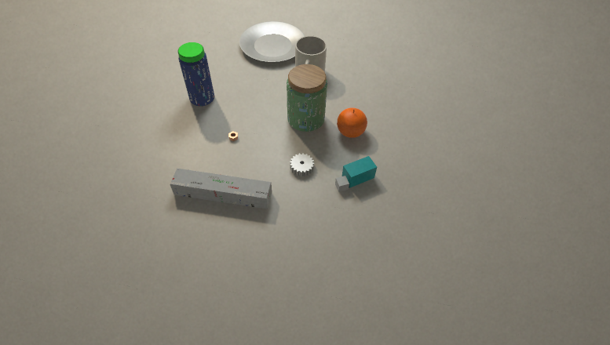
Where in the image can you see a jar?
(196, 74)

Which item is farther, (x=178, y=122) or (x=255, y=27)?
(x=255, y=27)

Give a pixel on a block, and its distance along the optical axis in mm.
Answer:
[359, 171], 876 mm

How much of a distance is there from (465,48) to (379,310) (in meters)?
0.81

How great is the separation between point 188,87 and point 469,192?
66.5cm

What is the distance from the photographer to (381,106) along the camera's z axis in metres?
1.05

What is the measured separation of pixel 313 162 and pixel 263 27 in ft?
1.65

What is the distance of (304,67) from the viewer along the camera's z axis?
36.41 inches

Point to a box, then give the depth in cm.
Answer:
(221, 188), 84.5 cm

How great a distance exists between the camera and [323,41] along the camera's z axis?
1.06 meters

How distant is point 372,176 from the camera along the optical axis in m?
0.91

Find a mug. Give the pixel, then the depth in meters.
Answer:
(311, 48), 1.095 meters

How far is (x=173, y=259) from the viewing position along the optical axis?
79.4 cm

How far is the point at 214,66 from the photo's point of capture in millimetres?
1127

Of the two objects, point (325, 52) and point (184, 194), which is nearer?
point (184, 194)

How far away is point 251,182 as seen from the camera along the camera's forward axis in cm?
85.5

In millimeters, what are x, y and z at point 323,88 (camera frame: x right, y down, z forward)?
(39, -180, 910)

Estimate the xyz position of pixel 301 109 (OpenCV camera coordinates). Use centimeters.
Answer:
(-0.9, -13.8, 93.0)

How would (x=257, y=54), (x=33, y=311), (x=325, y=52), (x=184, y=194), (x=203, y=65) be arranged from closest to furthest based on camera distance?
(x=33, y=311), (x=184, y=194), (x=203, y=65), (x=325, y=52), (x=257, y=54)

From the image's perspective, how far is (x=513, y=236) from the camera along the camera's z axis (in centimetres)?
83.4

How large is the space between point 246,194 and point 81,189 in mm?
350
